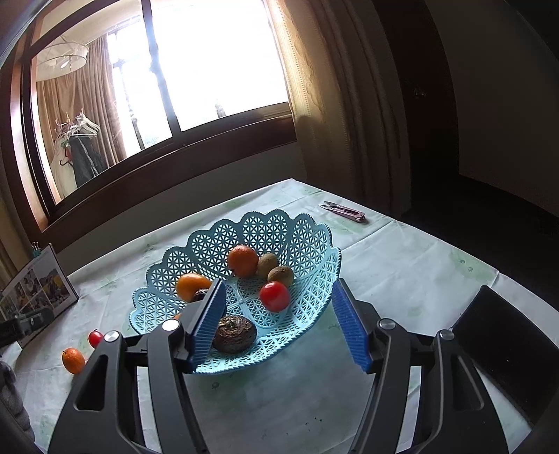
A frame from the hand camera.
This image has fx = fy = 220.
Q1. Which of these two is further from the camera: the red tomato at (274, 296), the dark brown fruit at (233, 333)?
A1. the red tomato

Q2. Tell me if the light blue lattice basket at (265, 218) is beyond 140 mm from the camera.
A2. yes

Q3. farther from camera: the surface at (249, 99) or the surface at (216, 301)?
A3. the surface at (249, 99)

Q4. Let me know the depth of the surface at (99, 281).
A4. about 345 mm

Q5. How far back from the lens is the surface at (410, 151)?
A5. about 1127 mm

